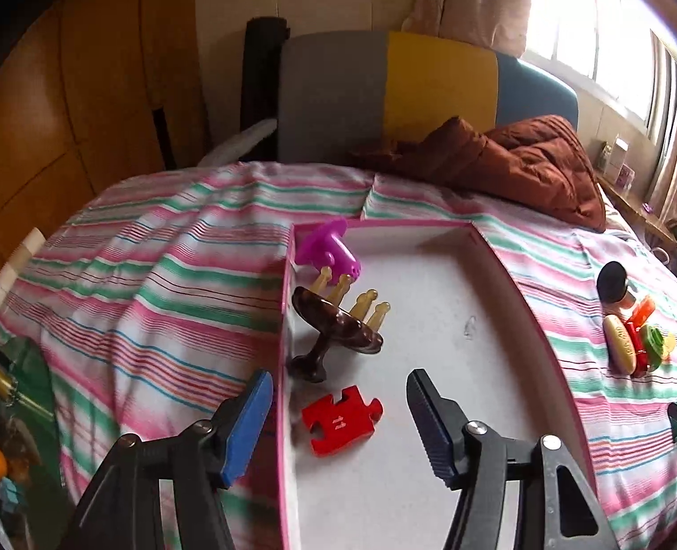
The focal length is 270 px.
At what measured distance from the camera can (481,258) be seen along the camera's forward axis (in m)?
0.245

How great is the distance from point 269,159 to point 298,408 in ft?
3.278

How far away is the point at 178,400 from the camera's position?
0.161m

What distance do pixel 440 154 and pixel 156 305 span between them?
0.405 metres

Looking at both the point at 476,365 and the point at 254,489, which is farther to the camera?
the point at 476,365

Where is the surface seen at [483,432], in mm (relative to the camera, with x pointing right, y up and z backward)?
(44, -47, -64)

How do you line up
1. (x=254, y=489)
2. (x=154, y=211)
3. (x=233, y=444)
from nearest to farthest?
1. (x=233, y=444)
2. (x=254, y=489)
3. (x=154, y=211)

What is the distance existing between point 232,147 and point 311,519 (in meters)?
0.786

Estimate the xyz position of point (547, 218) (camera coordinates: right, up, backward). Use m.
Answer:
(0.355, 0.106, -0.362)

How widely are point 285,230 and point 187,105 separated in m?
1.184

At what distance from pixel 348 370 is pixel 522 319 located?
5.82 inches

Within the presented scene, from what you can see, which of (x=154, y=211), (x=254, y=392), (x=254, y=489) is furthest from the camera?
(x=154, y=211)

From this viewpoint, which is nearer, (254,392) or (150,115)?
(254,392)

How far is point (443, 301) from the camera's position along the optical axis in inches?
8.78

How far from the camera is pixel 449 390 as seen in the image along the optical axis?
0.540 feet

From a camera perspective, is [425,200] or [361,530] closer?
[361,530]

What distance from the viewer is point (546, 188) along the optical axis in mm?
337

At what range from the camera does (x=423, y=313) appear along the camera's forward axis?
0.704ft

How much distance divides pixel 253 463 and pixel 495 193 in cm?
45.4

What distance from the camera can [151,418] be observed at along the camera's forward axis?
145 mm

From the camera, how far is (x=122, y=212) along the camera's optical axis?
1.300 feet

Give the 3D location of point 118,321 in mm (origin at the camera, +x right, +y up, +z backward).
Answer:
(-211, -39, -197)

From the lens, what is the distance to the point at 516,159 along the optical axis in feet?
1.122
